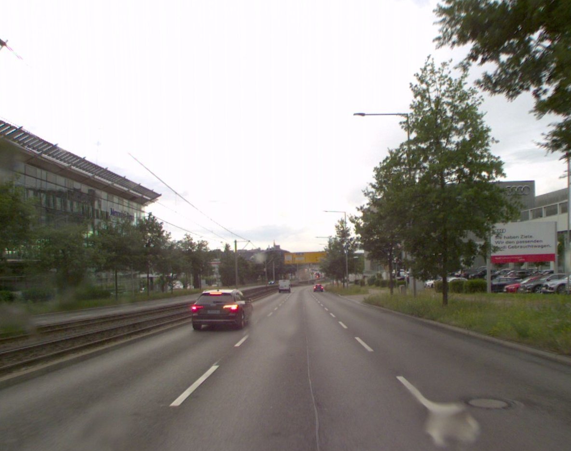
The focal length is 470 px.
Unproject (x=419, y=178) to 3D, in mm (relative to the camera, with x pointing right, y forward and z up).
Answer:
(6036, 21217, 1997)

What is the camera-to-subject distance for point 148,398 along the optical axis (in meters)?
6.28

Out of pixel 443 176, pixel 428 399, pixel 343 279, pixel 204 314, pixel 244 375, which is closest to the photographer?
pixel 428 399

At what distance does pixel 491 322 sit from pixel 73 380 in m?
11.0

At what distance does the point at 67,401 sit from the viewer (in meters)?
6.10

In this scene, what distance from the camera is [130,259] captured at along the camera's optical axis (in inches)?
2198

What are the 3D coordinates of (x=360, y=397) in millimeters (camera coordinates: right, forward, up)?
(1022, 6084, -2301)

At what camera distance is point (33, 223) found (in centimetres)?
3613

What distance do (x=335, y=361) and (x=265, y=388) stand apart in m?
2.60

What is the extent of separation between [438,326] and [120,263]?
46281 millimetres

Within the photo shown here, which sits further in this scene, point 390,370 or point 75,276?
point 75,276

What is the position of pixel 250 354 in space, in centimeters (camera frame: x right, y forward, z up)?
(-77, 1025, -286)

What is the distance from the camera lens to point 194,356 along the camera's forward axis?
32.8ft

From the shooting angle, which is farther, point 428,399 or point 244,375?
point 244,375

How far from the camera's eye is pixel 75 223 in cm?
4738

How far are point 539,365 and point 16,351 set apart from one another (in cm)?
1199

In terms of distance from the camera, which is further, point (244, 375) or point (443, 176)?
point (443, 176)

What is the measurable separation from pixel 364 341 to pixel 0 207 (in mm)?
30056

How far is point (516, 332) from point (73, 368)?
1004 cm

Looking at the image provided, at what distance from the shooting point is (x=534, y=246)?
4079cm

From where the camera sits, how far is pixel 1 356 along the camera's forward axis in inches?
436

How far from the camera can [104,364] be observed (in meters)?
9.05

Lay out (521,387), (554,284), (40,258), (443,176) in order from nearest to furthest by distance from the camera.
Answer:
(521,387) → (443,176) → (554,284) → (40,258)
